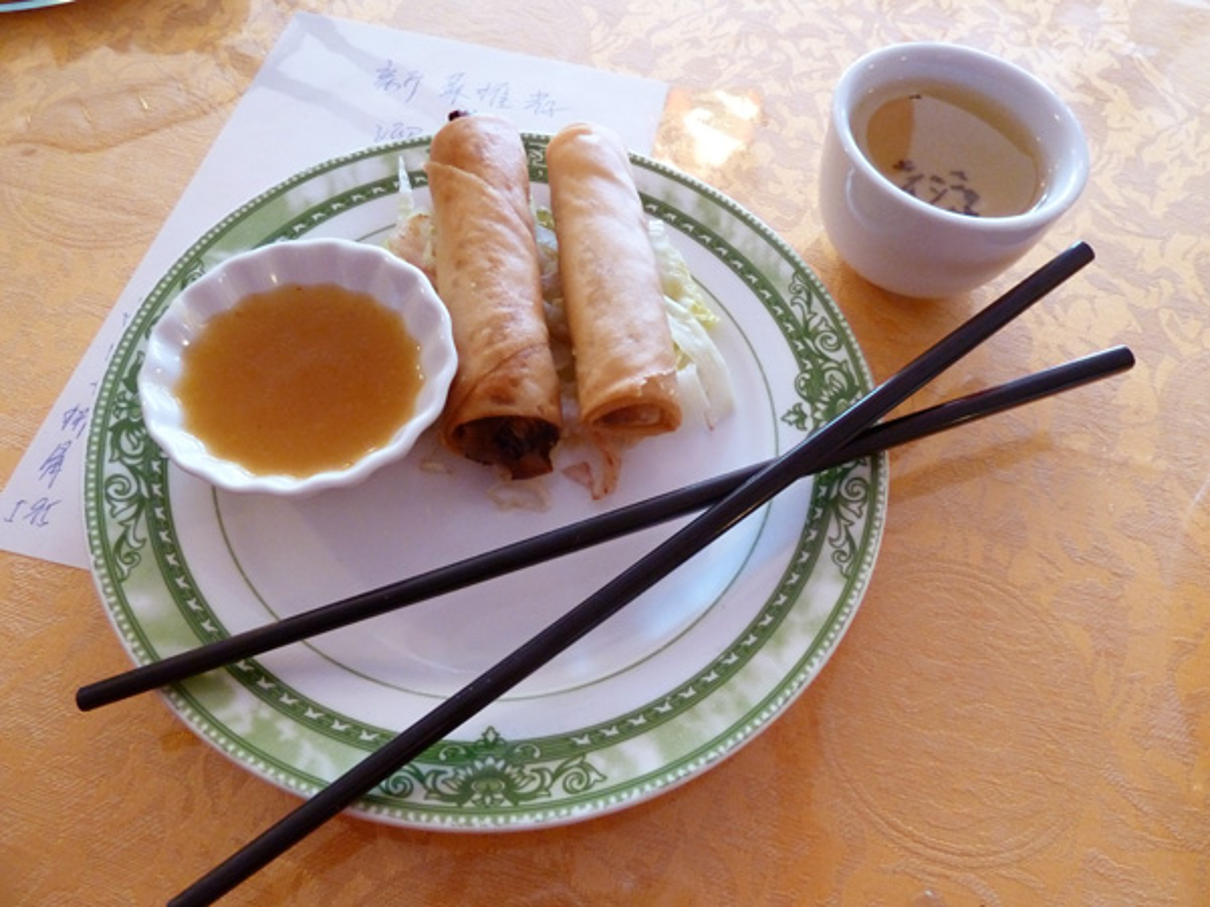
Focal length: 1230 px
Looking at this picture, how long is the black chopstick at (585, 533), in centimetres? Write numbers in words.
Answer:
Twenty-four centimetres.
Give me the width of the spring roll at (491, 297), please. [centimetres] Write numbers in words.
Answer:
Two centimetres.
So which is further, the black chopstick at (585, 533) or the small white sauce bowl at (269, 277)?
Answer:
The small white sauce bowl.
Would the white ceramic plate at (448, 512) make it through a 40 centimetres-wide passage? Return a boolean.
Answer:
True
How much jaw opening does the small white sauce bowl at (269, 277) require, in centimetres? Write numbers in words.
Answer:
Eight centimetres.
